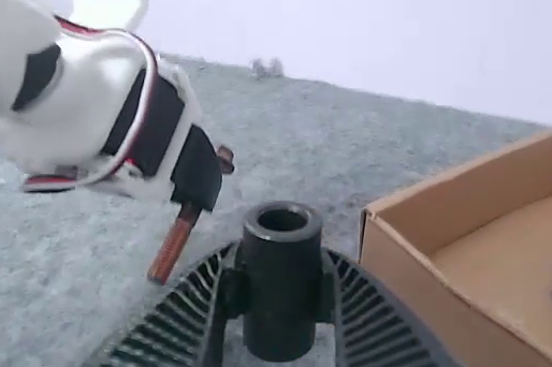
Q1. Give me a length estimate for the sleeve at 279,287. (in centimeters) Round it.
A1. Around 4 cm

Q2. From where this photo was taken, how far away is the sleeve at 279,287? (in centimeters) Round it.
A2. Around 11 cm

